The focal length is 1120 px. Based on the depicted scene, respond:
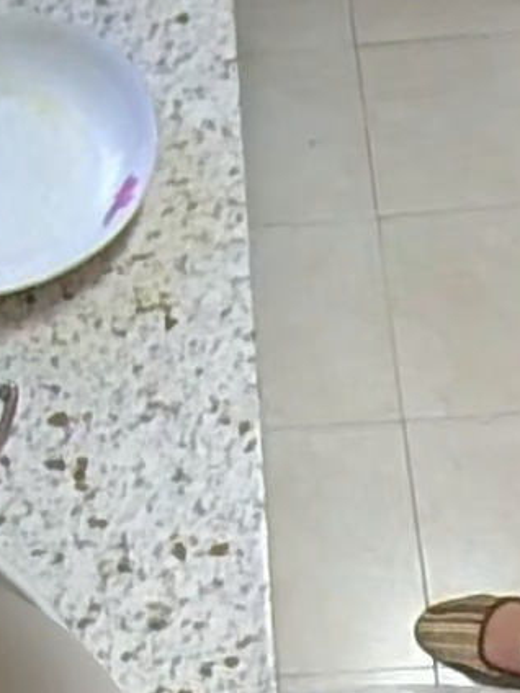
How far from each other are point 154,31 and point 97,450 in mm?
245

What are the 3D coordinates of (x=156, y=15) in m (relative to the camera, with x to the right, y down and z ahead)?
(-0.058, -0.182, 0.623)

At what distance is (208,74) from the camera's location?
60.6cm

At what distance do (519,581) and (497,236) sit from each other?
1.532 ft

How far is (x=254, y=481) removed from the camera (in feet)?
1.631

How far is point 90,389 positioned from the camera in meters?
0.520

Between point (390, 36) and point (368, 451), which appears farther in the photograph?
point (390, 36)

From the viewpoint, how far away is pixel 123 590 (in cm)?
47.4

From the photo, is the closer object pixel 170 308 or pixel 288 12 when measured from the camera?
pixel 170 308

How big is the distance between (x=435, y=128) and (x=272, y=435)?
516 millimetres

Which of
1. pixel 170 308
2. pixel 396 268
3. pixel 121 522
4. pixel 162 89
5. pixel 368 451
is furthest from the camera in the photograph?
pixel 396 268

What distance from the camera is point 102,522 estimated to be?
1.607 ft

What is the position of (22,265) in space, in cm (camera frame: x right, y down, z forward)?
(-11.5, -3.9, 53.4)

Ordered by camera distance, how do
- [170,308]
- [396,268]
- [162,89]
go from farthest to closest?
[396,268] → [162,89] → [170,308]

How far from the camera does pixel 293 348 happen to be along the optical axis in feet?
4.519

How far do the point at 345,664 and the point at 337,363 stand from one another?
0.365m

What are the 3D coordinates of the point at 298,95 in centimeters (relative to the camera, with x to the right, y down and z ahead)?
(5.2, -34.6, 156.4)

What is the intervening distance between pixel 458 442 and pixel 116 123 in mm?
842

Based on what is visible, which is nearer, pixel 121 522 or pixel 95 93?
pixel 121 522

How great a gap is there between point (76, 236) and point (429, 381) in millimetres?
879

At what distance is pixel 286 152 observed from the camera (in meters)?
1.519

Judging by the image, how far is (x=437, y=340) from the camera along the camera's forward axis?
4.554 ft

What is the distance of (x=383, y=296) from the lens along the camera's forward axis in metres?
1.428
